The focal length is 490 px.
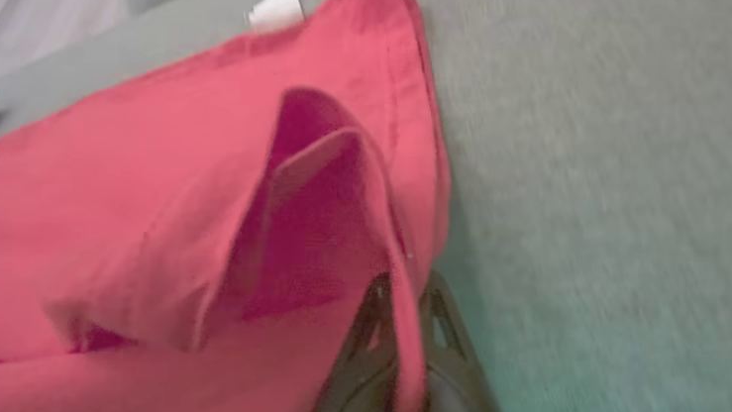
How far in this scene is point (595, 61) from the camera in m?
0.182

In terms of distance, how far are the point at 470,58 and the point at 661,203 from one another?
0.317 feet

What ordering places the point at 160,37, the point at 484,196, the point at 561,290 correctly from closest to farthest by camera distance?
1. the point at 561,290
2. the point at 484,196
3. the point at 160,37

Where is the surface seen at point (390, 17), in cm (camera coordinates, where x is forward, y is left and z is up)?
(21.8, -1.1, 8.1)

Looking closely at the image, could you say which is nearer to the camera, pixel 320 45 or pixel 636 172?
pixel 636 172

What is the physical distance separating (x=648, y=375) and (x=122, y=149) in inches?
9.24

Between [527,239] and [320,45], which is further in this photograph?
[320,45]

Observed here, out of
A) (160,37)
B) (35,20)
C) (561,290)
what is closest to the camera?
(561,290)

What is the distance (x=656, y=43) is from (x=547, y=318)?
0.378ft

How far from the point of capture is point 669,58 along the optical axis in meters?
0.172

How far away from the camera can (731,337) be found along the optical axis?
0.119 metres

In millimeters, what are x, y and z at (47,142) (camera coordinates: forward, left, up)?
(271, 168, 33)

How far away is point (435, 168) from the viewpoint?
6.22 inches

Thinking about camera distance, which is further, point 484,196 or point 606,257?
point 484,196

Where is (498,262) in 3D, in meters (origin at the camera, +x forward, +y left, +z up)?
(0.151, -0.042, -0.018)

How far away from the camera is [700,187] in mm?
143

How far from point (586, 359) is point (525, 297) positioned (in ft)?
0.080

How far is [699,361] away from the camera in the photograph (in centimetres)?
11.9

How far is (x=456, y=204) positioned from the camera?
16.7cm

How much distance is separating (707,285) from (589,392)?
0.148 ft

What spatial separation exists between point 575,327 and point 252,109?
160 millimetres

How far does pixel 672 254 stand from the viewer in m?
0.135

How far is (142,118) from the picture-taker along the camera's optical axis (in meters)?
0.252
